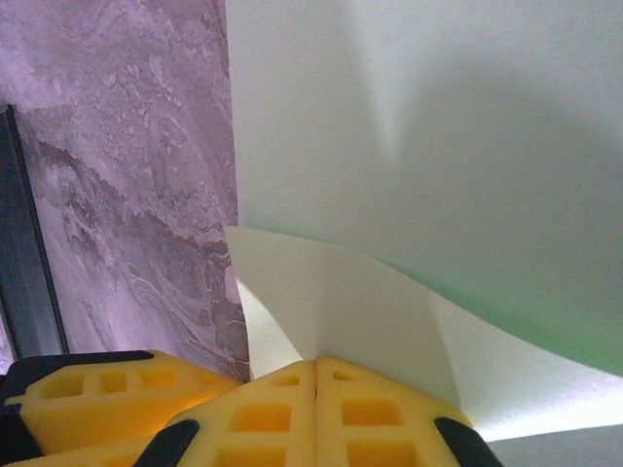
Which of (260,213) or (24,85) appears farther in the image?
(24,85)

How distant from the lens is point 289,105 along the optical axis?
8.2cm

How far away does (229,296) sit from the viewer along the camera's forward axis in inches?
4.77

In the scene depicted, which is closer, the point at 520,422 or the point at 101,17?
the point at 520,422

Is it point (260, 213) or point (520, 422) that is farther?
point (260, 213)

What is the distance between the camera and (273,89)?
0.276 feet

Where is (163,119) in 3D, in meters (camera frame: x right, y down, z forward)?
(-0.050, -0.038, 0.127)

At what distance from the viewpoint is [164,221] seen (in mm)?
144

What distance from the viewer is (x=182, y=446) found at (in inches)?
2.24

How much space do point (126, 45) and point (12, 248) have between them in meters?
0.293

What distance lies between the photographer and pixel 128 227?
0.173 meters

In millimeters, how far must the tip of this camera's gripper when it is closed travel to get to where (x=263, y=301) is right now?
25

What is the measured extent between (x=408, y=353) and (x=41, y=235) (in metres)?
0.381

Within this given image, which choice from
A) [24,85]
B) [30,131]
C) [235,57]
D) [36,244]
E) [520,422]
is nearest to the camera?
[520,422]

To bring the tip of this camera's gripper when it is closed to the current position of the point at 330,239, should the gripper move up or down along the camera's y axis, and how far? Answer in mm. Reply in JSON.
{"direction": "up", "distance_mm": 34}

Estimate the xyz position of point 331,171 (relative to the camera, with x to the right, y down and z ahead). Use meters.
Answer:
(0.004, -0.013, 0.078)

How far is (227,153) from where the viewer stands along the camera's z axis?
0.341 ft

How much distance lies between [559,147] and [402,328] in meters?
0.041

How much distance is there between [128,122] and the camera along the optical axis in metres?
0.148

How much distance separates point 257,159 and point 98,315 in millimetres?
223

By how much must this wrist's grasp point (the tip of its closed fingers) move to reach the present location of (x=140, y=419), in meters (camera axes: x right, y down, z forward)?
(-0.051, 0.019, 0.016)

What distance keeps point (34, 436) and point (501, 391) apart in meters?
0.114

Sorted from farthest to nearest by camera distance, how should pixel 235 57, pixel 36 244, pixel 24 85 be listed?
1. pixel 36 244
2. pixel 24 85
3. pixel 235 57

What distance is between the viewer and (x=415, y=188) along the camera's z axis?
0.215ft

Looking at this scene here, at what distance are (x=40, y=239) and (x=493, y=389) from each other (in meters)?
0.398

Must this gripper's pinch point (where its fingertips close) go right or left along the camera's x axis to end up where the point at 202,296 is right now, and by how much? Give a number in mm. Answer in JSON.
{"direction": "left", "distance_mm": 40}

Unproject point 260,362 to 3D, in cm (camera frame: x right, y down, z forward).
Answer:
(-1.6, 3.8, 11.2)
